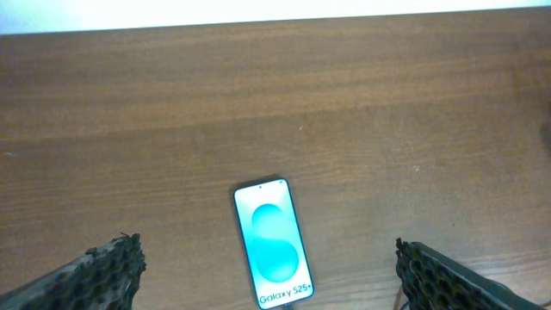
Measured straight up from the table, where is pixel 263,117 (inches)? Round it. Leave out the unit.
0

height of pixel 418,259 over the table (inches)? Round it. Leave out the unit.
12

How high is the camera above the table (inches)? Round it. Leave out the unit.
15

